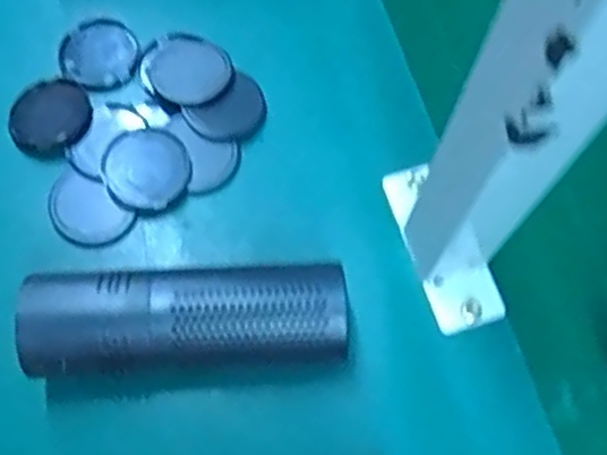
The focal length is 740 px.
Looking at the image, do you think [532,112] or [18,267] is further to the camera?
[18,267]

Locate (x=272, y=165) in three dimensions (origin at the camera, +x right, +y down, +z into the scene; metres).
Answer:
(-0.019, -0.038, 0.454)

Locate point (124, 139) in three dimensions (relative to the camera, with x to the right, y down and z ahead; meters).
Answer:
(-0.109, -0.053, 0.448)

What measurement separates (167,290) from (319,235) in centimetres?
10.8

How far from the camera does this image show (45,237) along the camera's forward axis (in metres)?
0.431

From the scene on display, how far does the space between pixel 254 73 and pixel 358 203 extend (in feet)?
0.359

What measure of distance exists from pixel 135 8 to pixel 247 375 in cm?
25.4

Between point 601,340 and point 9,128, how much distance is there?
380mm

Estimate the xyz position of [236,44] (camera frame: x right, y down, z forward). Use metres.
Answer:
(-0.044, -0.119, 0.481)

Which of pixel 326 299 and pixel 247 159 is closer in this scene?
pixel 326 299

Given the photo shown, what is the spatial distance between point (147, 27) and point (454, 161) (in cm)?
35.7

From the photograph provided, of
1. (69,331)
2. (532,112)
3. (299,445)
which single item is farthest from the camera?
(299,445)

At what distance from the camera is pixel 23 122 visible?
1.487 feet

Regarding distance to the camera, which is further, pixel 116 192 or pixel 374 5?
pixel 374 5

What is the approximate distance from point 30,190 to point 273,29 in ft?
0.619

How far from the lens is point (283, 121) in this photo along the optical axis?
463 mm

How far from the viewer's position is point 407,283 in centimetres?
42.9

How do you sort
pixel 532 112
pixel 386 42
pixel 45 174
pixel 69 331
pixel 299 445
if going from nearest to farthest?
pixel 532 112
pixel 69 331
pixel 299 445
pixel 45 174
pixel 386 42

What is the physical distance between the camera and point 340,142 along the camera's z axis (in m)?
0.463

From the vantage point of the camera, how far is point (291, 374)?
0.400 metres

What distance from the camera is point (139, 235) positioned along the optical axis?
43.7 centimetres

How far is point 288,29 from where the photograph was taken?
0.498 metres

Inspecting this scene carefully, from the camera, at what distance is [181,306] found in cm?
36.8
